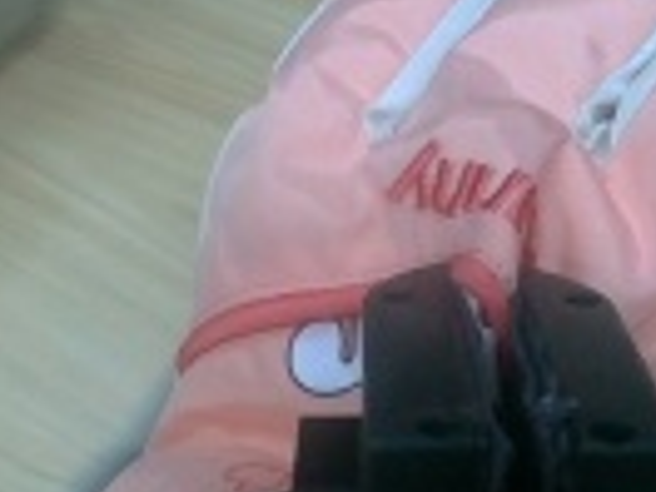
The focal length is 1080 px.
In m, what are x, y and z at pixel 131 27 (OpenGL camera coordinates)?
(-0.072, 0.080, -0.408)

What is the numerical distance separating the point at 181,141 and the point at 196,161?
0.011 metres

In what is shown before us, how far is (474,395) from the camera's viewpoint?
0.278 ft

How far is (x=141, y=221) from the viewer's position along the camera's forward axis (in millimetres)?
346

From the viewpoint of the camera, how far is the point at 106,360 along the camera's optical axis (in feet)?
1.027

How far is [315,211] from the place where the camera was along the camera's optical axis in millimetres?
144

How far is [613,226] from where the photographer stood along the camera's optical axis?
0.127m

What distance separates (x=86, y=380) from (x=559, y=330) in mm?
235

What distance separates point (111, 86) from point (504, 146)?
0.276 meters

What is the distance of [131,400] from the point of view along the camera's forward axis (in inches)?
11.96

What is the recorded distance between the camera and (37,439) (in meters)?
0.297

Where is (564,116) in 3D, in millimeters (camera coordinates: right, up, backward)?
(30, 16, -138)

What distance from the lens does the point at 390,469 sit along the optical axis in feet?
0.256

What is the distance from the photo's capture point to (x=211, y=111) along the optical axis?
378 mm

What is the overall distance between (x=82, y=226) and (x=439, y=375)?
0.273 meters

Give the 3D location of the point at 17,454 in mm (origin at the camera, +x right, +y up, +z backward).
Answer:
(-84, -57, -294)
